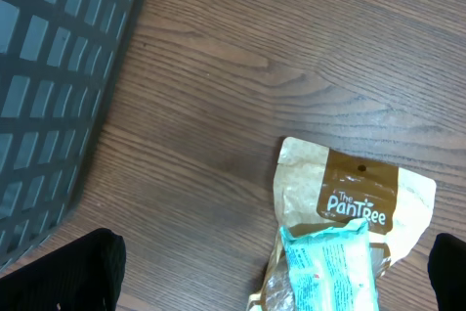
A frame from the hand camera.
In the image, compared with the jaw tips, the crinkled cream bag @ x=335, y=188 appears higher.
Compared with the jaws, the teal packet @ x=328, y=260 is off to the right.
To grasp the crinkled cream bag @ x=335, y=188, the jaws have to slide right.
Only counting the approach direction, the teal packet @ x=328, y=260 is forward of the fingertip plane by 12.2cm.
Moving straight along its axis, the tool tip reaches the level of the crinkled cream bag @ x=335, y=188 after 16.3cm.
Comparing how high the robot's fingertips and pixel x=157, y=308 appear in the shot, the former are higher.
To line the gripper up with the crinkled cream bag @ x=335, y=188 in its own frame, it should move 5.6cm right and 9.4cm down.
